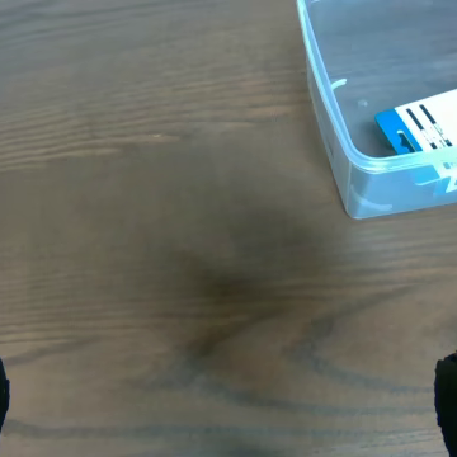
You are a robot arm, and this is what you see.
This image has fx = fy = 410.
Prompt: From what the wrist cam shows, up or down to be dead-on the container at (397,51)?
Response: Up.

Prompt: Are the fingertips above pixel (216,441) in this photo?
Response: Yes.

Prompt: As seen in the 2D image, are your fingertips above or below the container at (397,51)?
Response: Below.

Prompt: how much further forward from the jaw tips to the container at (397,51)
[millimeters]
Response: 381 millimetres.

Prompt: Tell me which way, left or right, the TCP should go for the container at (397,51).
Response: Right.

